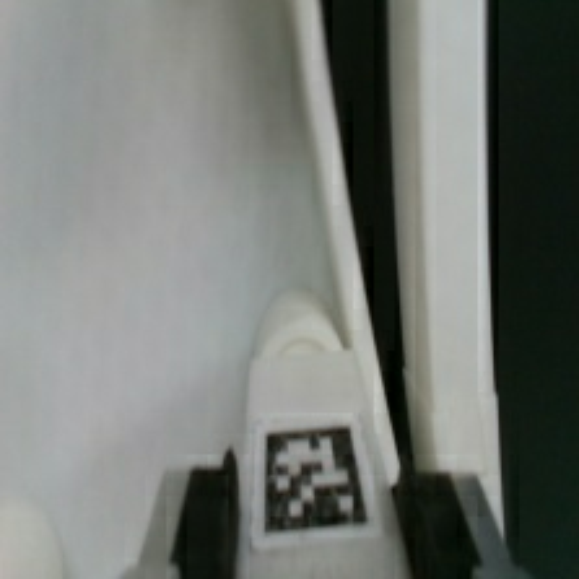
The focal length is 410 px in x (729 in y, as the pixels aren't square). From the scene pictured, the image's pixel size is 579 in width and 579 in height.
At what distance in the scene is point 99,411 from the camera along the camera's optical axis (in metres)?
0.153

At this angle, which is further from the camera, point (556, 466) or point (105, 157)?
point (556, 466)

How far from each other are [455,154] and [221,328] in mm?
86

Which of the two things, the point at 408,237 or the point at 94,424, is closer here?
the point at 408,237

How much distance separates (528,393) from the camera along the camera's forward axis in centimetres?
16.0

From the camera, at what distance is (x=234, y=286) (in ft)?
0.493

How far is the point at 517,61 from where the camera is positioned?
0.147 m

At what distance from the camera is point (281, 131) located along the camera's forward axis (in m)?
0.145

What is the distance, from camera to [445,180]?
4.84 inches

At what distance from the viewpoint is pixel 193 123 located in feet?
0.470

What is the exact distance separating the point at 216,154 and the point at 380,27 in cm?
6.2

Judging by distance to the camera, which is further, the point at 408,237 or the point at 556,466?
the point at 556,466

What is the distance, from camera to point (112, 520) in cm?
15.7

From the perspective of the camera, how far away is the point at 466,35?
11.8cm

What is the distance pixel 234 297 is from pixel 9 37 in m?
0.089

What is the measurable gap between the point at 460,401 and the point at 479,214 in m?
0.034

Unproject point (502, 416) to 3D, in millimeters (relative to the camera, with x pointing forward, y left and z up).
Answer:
(160, -83, -28)

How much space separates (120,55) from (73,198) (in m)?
0.032

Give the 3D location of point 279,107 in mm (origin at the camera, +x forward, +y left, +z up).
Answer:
(144, 4, 36)

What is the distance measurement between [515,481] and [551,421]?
0.77 inches

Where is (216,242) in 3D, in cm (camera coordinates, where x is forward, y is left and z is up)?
(14.8, 2.6, 1.0)
